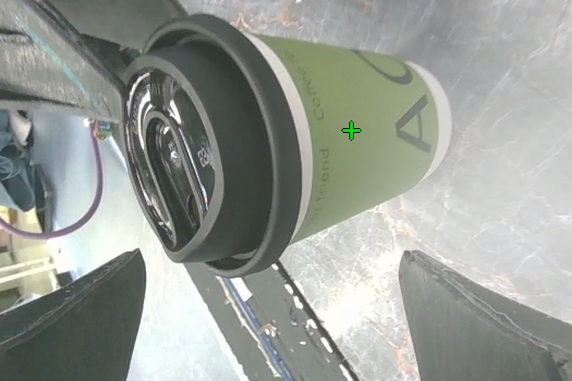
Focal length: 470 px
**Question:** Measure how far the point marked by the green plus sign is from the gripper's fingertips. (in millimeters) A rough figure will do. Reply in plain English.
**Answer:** The straight-line distance between the gripper tips and the point marked by the green plus sign is 49mm.

